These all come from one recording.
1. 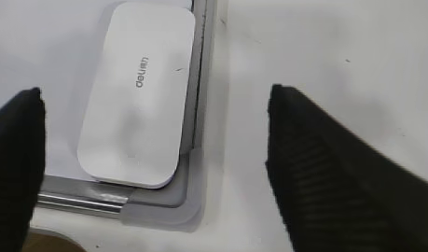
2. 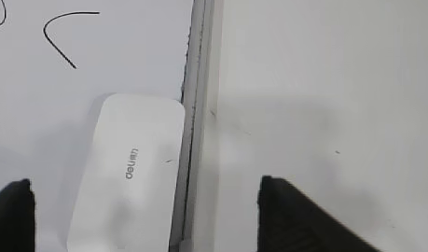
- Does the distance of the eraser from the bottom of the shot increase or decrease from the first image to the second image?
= decrease
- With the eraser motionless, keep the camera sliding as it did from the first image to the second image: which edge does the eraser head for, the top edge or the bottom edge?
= the bottom edge
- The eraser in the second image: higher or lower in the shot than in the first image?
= lower
